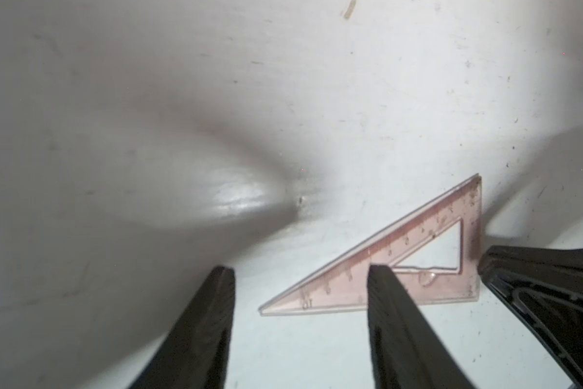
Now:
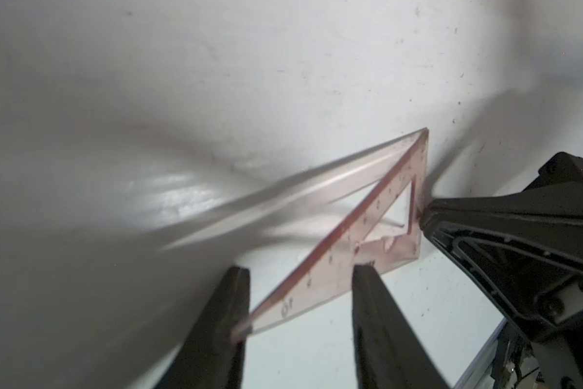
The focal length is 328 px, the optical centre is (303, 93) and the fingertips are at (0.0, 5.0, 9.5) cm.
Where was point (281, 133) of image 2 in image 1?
[341, 172]
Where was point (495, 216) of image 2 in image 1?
[559, 271]
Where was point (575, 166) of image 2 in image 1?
out of view
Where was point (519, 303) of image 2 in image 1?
out of view
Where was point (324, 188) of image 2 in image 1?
[376, 220]
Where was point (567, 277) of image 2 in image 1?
out of view
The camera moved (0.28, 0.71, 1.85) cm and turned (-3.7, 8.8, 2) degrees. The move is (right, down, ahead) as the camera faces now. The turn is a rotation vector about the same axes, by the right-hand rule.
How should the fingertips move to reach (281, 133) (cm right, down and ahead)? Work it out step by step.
In image 1: (341, 172)
Lens distortion: small, but non-square pixels can throw off triangulation
Estimated depth ≈ 9.6 cm
Right of the camera = (x - centre x) * depth / focal length = (281 - 303) * 9.6 / 328 = -0.6 cm
Down from the camera = (y - centre y) * depth / focal length = (133 - 93) * 9.6 / 328 = 1.2 cm
From the fingertips = (right, down, depth) - fingertips = (-0.6, 1.2, 9.6) - (0.0, 5.0, 9.5) = (-0.6, -3.8, 0.1) cm
Between the fingers? no
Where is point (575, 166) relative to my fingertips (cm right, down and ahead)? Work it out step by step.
In image 1: out of view, so can't triangulate
Estimated depth ≈ 16.5 cm
Right of the camera ≈ 13.8 cm
Down from the camera ≈ 3.4 cm
From the fingertips = (right, down, depth) - fingertips = (13.8, 3.4, 16.5) - (0.0, 5.0, 9.5) = (13.8, -1.6, 7.0) cm
Between the fingers? no
